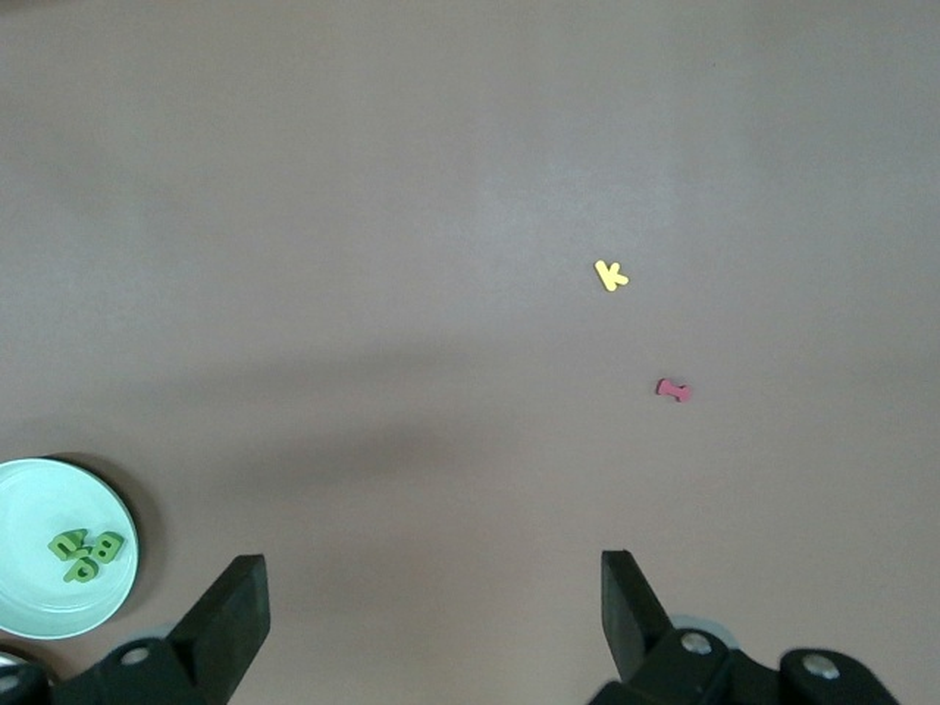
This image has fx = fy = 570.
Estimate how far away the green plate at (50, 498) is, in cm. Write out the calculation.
Actual size ≈ 18.7 cm
Edges: (69, 464), (69, 636)
Apparent size = 636 − 464 = 172 px
Distance from the camera = focal length × actual size / apparent size = 570 × 18.7 / 172 = 62.0 cm
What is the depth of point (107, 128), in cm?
56.1
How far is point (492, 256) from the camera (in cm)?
57.7
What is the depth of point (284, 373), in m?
0.59
